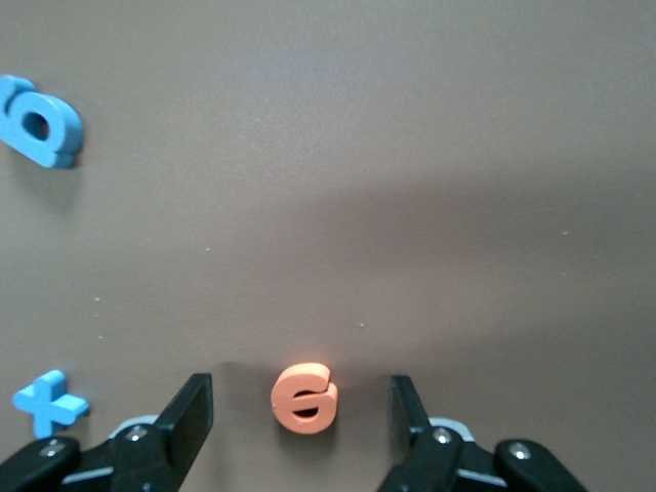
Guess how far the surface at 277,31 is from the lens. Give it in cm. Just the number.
13.5
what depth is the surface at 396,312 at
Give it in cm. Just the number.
14.6
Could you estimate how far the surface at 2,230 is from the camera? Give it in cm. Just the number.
16.5
